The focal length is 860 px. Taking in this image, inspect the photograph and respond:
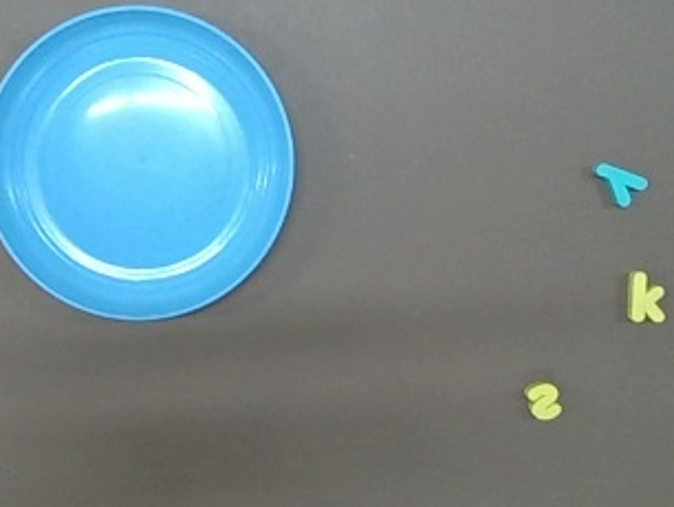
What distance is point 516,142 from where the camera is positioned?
1.893 feet

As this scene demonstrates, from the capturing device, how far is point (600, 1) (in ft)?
1.88

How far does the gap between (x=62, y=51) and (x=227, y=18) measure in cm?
10.8

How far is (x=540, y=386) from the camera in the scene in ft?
1.95

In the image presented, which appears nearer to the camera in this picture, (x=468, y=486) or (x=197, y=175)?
(x=197, y=175)

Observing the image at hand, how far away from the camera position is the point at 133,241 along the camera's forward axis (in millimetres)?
547

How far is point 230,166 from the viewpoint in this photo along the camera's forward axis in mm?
548

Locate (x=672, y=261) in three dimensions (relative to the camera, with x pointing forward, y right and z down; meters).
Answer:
(0.600, 0.220, 0.004)

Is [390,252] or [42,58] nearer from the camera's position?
[42,58]

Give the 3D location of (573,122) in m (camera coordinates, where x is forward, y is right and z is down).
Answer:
(0.580, 0.153, -0.087)

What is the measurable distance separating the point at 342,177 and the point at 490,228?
10.3 centimetres

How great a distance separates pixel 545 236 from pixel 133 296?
0.899ft

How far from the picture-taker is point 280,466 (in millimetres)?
585

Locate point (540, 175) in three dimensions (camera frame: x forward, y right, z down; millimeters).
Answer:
(582, 132, -52)

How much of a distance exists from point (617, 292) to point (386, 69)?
0.701 feet

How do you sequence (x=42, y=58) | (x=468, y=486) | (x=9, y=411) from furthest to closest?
1. (x=468, y=486)
2. (x=9, y=411)
3. (x=42, y=58)

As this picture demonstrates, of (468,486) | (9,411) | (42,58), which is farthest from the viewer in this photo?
(468,486)

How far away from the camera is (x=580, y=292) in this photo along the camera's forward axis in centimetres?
59.5

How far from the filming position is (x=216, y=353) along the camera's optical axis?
570 mm

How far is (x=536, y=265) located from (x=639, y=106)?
0.404 feet

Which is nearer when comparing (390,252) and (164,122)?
(164,122)

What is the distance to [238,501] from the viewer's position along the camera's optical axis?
1.917 ft

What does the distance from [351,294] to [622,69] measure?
0.23 m
